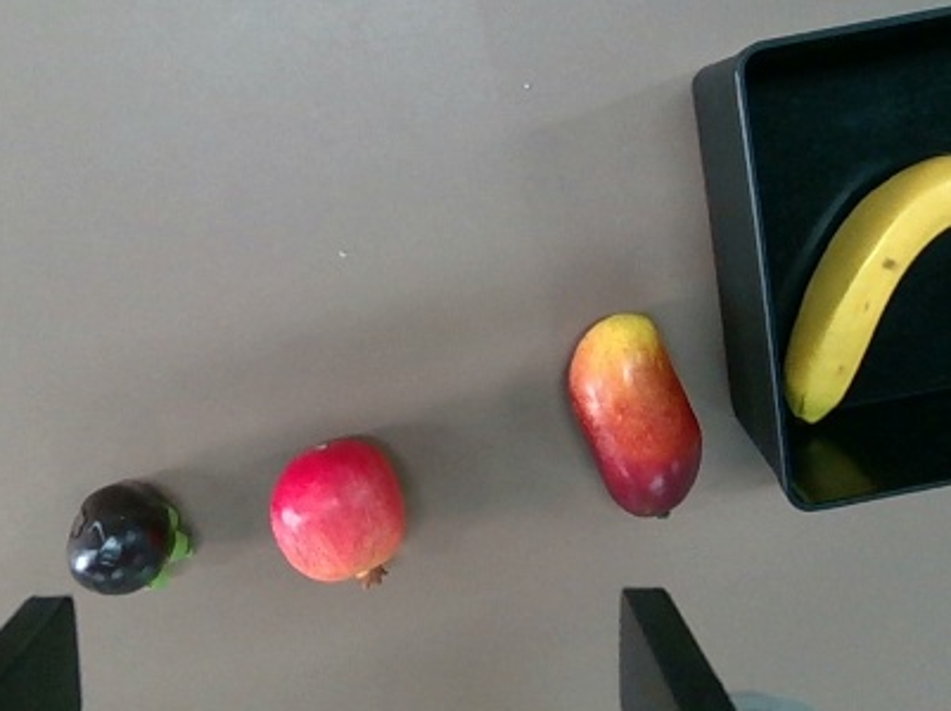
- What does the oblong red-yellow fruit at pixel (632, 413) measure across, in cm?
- 6.3 cm
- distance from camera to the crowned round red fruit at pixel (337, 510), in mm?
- 504 mm
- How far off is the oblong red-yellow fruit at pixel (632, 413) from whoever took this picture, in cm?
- 51.2 cm
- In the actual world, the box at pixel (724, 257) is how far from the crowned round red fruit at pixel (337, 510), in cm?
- 26.0 cm
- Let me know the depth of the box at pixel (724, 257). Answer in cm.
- 52.4 cm
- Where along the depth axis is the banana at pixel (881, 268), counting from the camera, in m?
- 0.512 m
